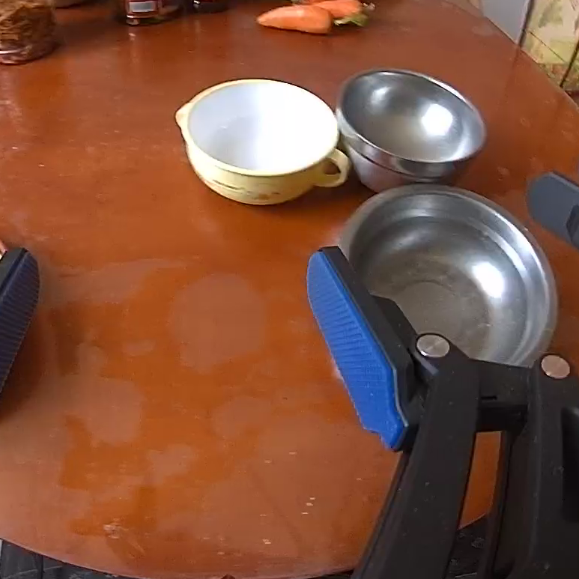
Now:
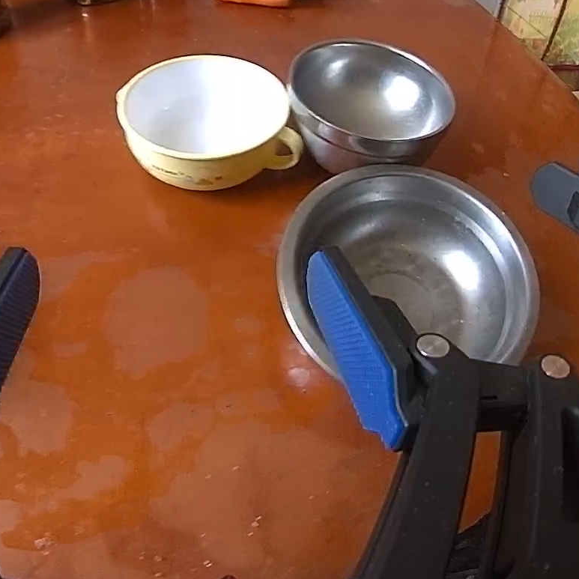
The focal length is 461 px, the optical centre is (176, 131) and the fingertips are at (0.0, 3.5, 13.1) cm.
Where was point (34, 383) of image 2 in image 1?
[105, 380]
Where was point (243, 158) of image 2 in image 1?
[297, 176]
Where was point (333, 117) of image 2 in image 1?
[377, 140]
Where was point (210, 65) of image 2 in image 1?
[263, 89]
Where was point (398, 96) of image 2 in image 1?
[434, 122]
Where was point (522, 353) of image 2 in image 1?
[537, 356]
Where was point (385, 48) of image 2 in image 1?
[421, 77]
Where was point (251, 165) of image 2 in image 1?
[303, 183]
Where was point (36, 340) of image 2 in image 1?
[105, 340]
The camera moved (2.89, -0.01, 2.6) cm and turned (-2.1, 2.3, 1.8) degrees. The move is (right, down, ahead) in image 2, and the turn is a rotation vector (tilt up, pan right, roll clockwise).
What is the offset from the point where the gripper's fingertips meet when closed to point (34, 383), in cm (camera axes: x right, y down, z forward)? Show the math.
In image 1: (105, 380)
Lens distortion: too large to triangulate
Depth by eye ≈ 20.8 cm
Right of the camera ≈ -7.5 cm
Down from the camera ≈ 13.2 cm
From the fingertips = (right, down, depth) - fingertips = (-7.5, 13.2, 20.8) - (0.0, 3.5, 13.1) = (-7.5, 9.7, 7.7) cm
Between the fingers? no
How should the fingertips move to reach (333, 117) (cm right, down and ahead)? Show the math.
In image 1: (377, 140)
Lens distortion: too large to triangulate
Depth by eye ≈ 30.8 cm
Right of the camera ≈ 10.9 cm
Down from the camera ≈ -1.0 cm
From the fingertips = (right, down, depth) - fingertips = (10.9, -1.0, 30.8) - (0.0, 3.5, 13.1) = (10.9, -4.5, 17.7) cm
Between the fingers? no
